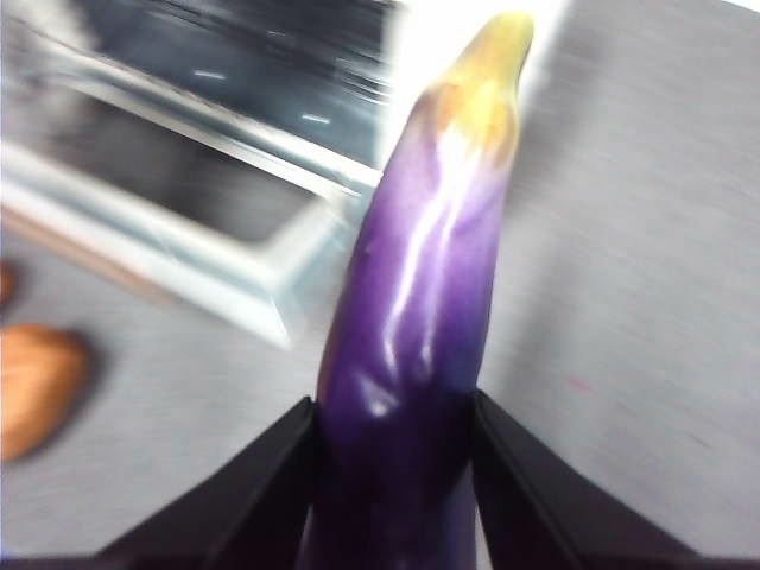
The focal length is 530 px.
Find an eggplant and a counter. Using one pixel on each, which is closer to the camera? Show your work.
Eggplant: at (410, 343), depth ≈ 9.8 cm
Counter: at (629, 296), depth ≈ 43.2 cm
Compare the depths: 9.8 < 43.2
Answer: eggplant
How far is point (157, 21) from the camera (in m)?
0.41
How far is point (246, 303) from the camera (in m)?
0.40
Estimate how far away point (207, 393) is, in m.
0.36
